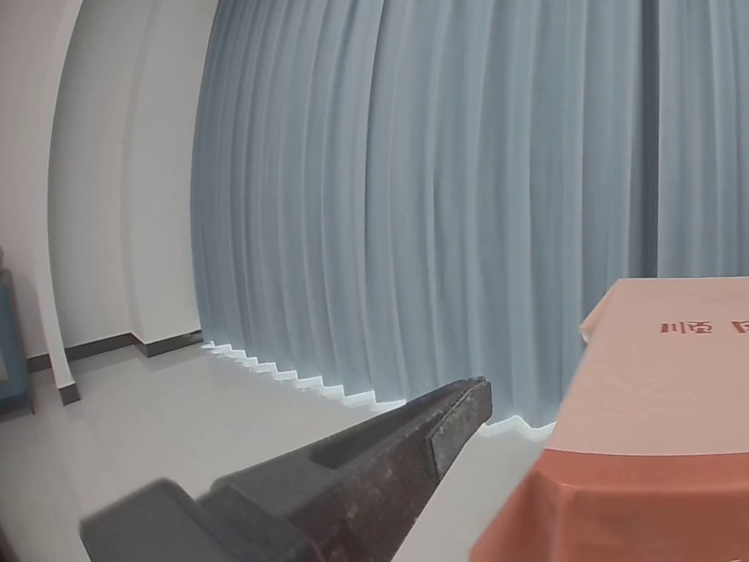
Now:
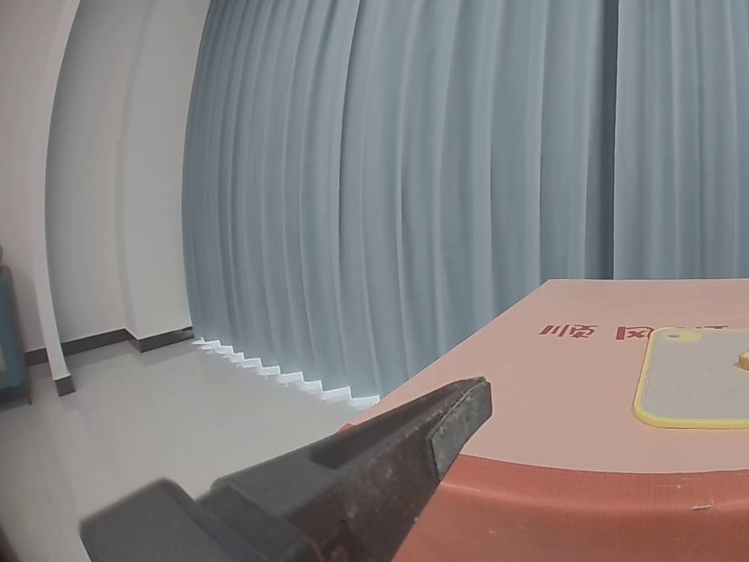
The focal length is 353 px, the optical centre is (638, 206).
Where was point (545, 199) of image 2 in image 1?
[587, 199]
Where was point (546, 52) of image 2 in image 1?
[585, 52]
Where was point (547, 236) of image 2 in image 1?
[588, 236]
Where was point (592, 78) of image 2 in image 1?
[633, 79]
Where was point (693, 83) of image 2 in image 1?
[732, 84]
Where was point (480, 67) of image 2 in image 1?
[515, 65]
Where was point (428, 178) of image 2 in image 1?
[461, 178]
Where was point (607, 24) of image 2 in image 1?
[646, 25]
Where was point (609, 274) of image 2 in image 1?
[659, 273]
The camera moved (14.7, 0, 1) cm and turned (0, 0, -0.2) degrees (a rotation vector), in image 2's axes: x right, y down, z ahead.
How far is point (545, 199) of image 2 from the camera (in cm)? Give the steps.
Match in image 1: (587, 199)
Lens distortion: small
Corrected for the turn = (587, 199) rotated by (0, 0, 0.2) degrees = (587, 199)
Disparity in x = 587 - 545 = 42 px
Pixels from centre = 587 - 638 = -51 px
Depth = (focal length · move right - pixels from centre · move ahead) / disparity = (353 · 14.7 - (-51) · 1) / 42 = (5189.1 - (-51)) / 42 = 5240.1 / 42 = 124.8 cm
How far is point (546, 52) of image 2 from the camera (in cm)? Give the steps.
Match in image 1: (585, 52)
Lens distortion: too large to triangulate
Depth by eye ≈ 122.3 cm
